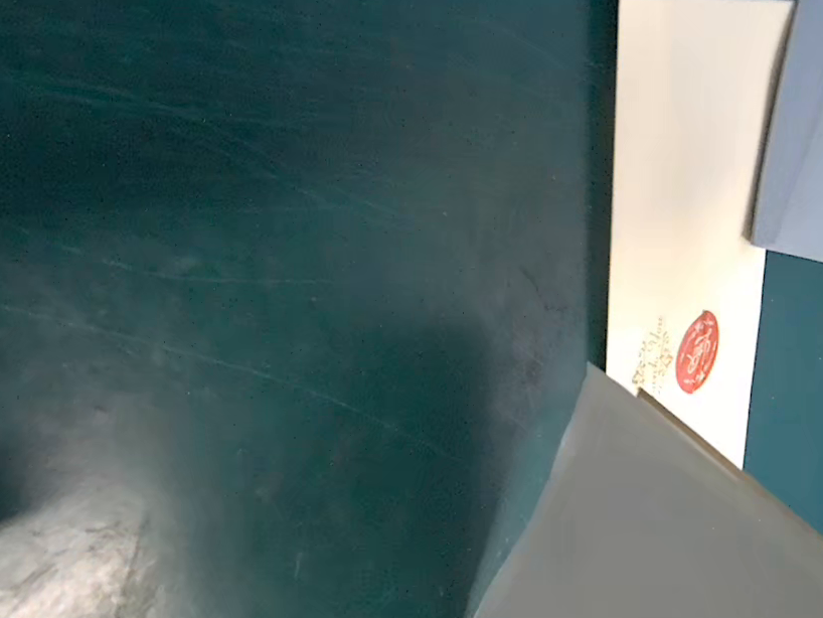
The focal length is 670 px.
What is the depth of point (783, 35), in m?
0.248
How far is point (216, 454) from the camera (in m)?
0.131
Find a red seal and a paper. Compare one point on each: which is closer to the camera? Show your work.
Red seal: pixel (702, 339), depth ≈ 25.7 cm
Paper: pixel (695, 41), depth ≈ 21.0 cm
Depths: 21.0 < 25.7
Closer: paper
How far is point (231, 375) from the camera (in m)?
0.129
